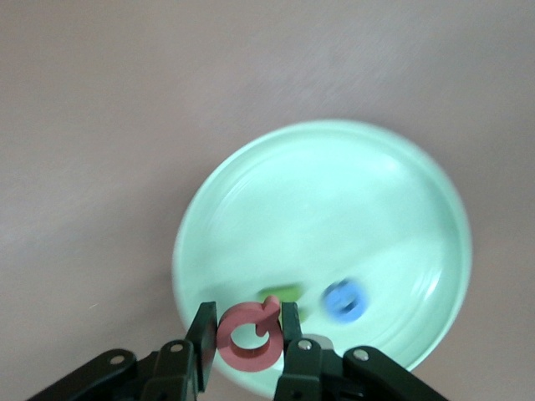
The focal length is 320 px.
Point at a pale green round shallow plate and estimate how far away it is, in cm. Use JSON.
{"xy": [320, 204], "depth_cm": 23.0}
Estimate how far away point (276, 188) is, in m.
0.227
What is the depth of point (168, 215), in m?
0.235
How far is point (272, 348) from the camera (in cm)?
14.8
